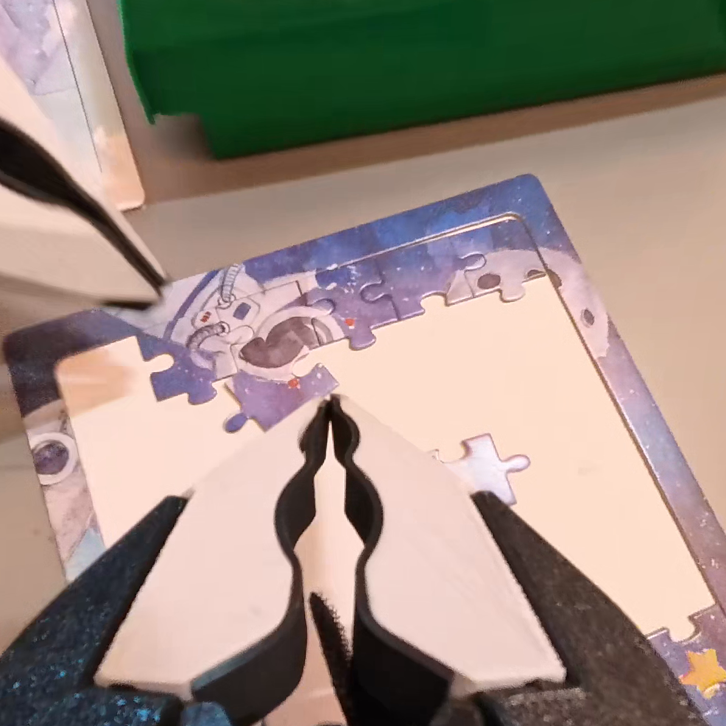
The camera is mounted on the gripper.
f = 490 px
Question: For this photo, is the green plastic storage bin at (x=448, y=5) or the tabletop at (x=701, y=258) closer to the camera?
Answer: green plastic storage bin

Question: what depth is the point at (x=346, y=353) at
Report lengths in centimeters.
Answer: 18.7

Question: Which lies at a shorter distance from the camera: the point at (x=465, y=486) or the point at (x=102, y=620)?
Answer: point at (x=102, y=620)

Question: Please tell me the depth of the point at (x=190, y=572) as seen from the camera. Report lengths in centimeters.
Answer: 7.2

Question: At what distance from the camera does the point at (x=495, y=516) appear, in centimeters?
Answer: 8.8

Question: Tell me the distance between the point at (x=495, y=516) and the tabletop at (x=701, y=258). Report lengths in centimeters.
Answer: 18.3

Question: Report the depth value at the point at (x=150, y=661). Report lengths in centimeters.
Answer: 5.8

